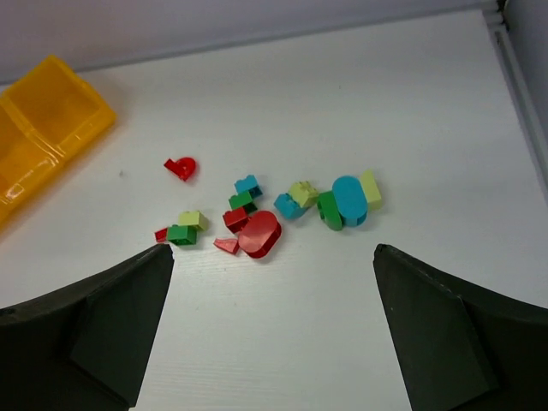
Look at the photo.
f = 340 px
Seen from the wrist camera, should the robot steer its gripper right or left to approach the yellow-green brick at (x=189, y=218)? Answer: left
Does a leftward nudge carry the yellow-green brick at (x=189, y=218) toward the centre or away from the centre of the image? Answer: away from the centre
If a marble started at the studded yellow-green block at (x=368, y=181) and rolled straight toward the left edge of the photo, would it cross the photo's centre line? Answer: yes
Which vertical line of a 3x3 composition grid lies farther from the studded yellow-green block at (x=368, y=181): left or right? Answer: left
